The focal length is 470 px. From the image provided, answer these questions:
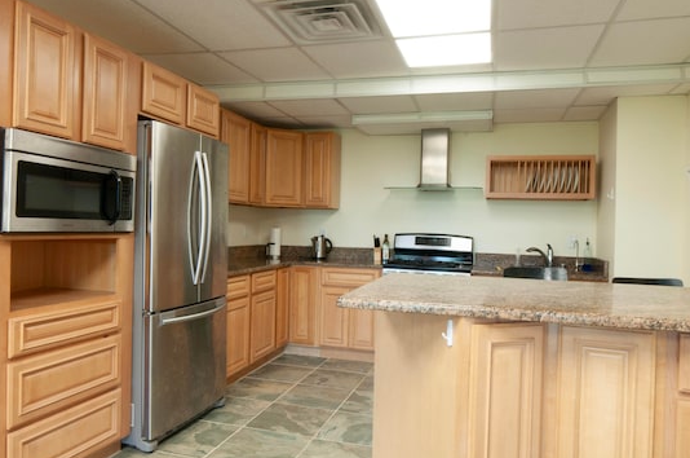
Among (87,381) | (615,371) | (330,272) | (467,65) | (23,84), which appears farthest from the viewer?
(330,272)

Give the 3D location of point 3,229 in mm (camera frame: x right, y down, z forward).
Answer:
(-1314, 2, 1801)

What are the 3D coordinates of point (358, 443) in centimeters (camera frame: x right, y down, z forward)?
(8, 123, 273)

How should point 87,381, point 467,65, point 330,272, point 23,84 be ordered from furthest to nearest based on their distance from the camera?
point 330,272, point 467,65, point 87,381, point 23,84

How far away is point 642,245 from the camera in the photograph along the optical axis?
352cm

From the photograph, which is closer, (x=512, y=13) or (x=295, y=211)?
(x=512, y=13)

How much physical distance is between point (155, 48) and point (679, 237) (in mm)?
3841

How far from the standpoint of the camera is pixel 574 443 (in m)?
1.57

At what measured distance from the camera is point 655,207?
137 inches

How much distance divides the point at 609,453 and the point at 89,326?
2192 millimetres

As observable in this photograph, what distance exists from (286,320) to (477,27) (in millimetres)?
3032

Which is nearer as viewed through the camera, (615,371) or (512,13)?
(615,371)

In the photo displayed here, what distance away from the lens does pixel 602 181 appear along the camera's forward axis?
411 centimetres

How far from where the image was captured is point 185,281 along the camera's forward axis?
2.74 metres

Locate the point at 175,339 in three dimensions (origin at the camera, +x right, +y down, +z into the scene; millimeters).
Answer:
(-967, 628, 2681)

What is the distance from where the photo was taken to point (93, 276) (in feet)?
8.15

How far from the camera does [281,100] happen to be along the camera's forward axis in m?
3.81

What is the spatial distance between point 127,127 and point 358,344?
284 cm

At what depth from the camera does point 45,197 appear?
1982 millimetres

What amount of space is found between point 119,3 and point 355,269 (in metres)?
2.81

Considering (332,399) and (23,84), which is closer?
(23,84)

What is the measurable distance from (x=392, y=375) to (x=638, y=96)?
3045 mm

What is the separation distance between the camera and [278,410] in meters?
3.17
